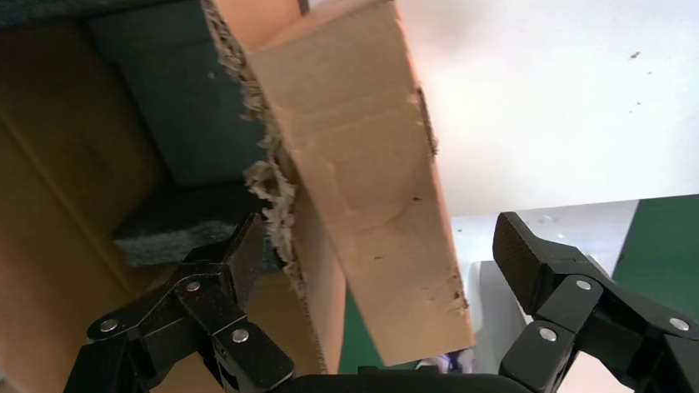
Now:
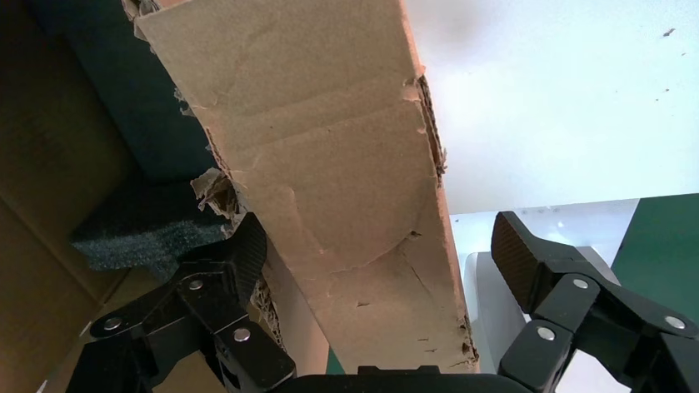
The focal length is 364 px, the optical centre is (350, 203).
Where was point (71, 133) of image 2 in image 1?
[115, 144]
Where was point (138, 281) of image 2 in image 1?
[167, 279]
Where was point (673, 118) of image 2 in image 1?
[646, 129]
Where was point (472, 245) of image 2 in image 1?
[475, 254]
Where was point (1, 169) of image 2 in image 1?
[61, 174]
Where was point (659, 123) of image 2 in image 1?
[634, 133]
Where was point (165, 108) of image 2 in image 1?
[198, 122]
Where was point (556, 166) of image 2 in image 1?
[544, 172]
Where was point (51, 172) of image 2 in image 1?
[98, 178]
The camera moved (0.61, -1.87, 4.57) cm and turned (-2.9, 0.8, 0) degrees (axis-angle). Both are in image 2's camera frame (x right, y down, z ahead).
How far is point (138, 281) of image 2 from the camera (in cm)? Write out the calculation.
Same point in image 1: (167, 279)
Lens distortion: small
Without the rotation = (167, 279) rotated by (2.9, -0.8, 0) degrees = (162, 260)
Shift in x = 162 − 138 = 24 px
Pixels from centre = 162 − 350 = -188 px
Depth = (focal length × move right − pixels from centre × move ahead) / shift = (364 × 0.61 − (-188) × 4.57) / 24 = (222.04 − (-859.16)) / 24 = 1081.2 / 24 = 45.1 cm
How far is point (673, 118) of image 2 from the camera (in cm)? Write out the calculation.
Same point in image 1: (646, 129)
Lens distortion: small
Without the rotation = (646, 129) rotated by (2.9, -0.8, 0) degrees = (641, 111)
Shift in x = 641 − 673 = -32 px
Pixels from centre = 641 − 350 = 291 px
Depth = (focal length × move right − pixels from centre × move ahead) / shift = (364 × 0.61 − 291 × 4.57) / (-32) = (222.04 − 1329.87) / (-32) = -1107.83 / (-32) = 34.6 cm
